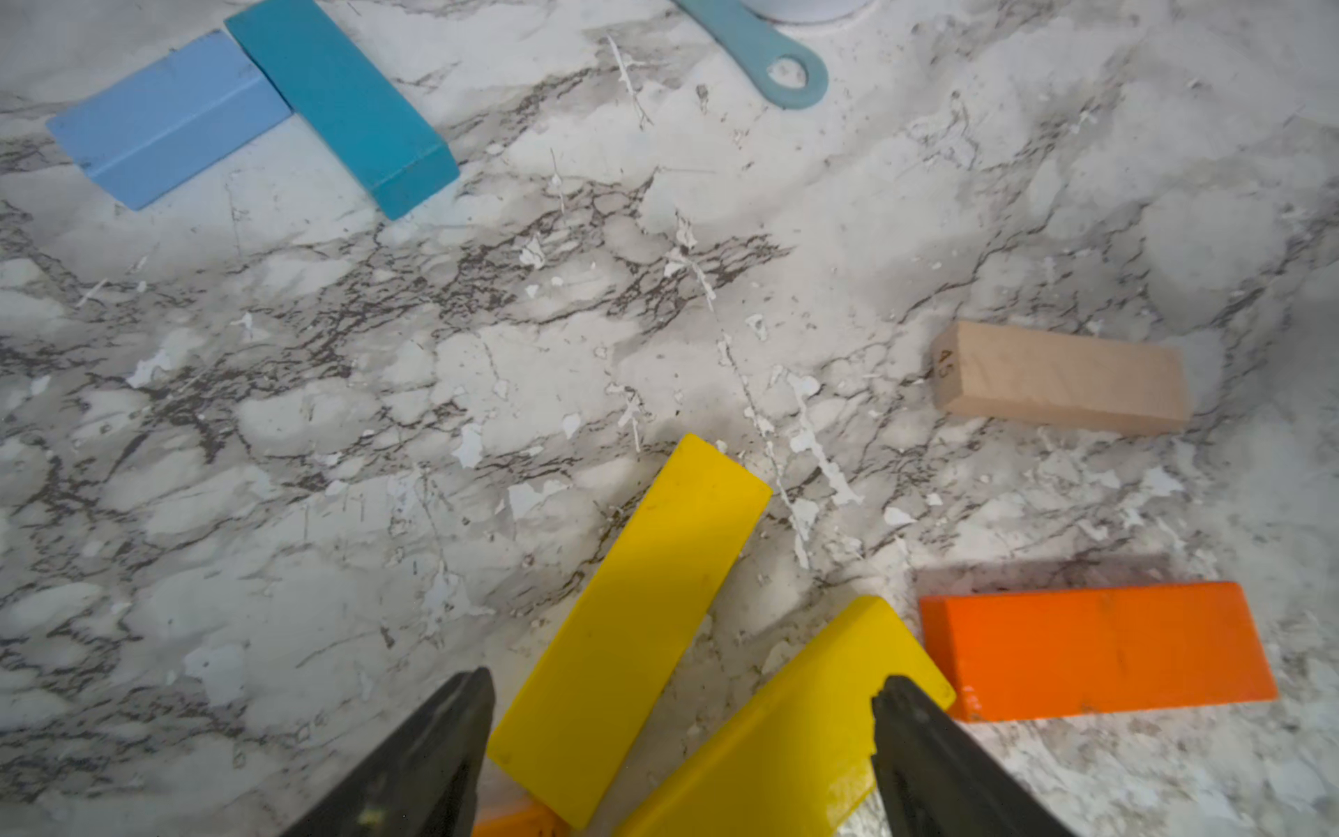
What's the grasp width for the yellow block at x=560, y=742?
Answer: 1.2 in
Can you estimate how long the pale plain wood block at x=1006, y=370 is?
Answer: 3.2 in
between the yellow block at x=560, y=742 and the light-blue block at x=174, y=117 which is further from camera
Answer: the light-blue block
